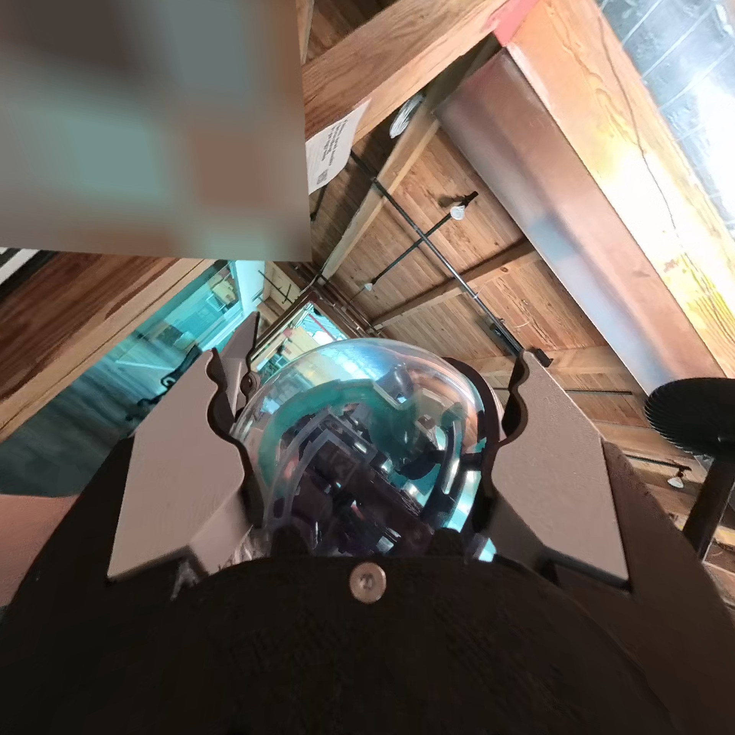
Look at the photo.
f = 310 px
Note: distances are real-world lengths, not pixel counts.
Input: distance the spot at column 656, row 310 and the spot at column 641, row 332
A rough figure will do. Spell it out.
Output: Fourteen centimetres
Input: distance the spot at column 613, row 260 and the spot at column 625, row 386
A rough figure will do. Spell it out.
Output: Two hundred four centimetres
Input: distance the spot at column 201, row 629 and the spot at column 417, row 399
A rough figure will do. Spell it out.
Output: Eleven centimetres
Input: I want to know how far the spot at column 613, row 260 is from the camera. A rough figure will do. Spell it out.
Output: One hundred sixty-five centimetres
Input: Which one is closer up, the spot at column 417, row 399 or the spot at column 223, row 361?
Output: The spot at column 417, row 399
